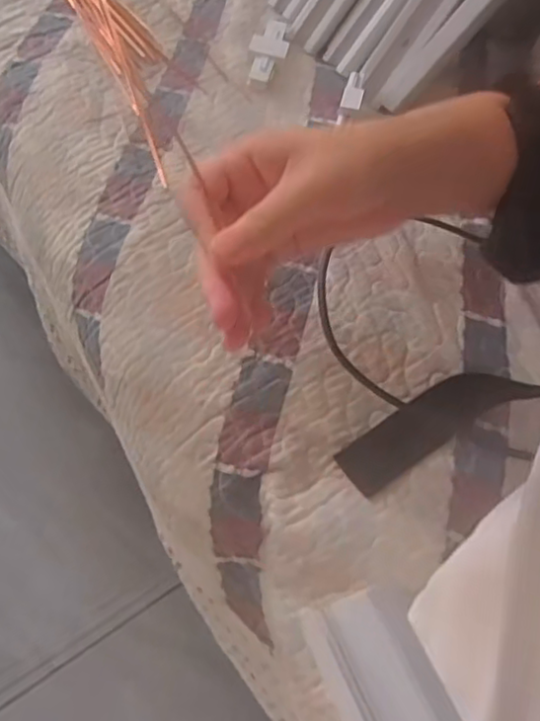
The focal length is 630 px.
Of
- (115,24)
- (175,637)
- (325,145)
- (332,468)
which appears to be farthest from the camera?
(175,637)

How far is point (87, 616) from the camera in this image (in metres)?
0.688

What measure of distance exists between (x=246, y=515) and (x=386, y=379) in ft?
0.417

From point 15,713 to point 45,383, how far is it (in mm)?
320

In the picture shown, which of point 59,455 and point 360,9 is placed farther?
point 59,455

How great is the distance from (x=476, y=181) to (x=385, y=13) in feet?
0.940

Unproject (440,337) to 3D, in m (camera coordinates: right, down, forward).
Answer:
(0.114, -0.021, 0.464)

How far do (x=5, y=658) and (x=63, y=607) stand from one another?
6.7 cm

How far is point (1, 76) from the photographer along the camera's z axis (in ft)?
1.639

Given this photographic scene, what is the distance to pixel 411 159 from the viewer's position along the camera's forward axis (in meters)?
0.301

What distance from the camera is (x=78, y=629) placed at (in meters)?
0.683

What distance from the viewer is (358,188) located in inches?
11.68

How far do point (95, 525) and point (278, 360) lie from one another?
1.249 ft

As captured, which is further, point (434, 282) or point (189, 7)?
point (189, 7)

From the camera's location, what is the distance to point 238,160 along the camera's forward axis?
298mm

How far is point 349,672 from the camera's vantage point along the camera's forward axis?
0.810ft

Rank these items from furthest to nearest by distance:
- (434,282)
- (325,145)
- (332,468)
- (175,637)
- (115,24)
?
(175,637) → (115,24) → (434,282) → (332,468) → (325,145)

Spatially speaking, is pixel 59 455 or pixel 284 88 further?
pixel 59 455

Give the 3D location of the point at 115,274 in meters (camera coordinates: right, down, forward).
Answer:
(-0.111, -0.063, 0.445)

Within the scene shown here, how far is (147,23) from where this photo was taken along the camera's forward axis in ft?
1.794

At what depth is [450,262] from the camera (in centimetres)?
48.5

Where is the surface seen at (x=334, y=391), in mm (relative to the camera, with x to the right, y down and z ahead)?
(40, 16, 441)

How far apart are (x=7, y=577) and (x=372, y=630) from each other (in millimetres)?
552
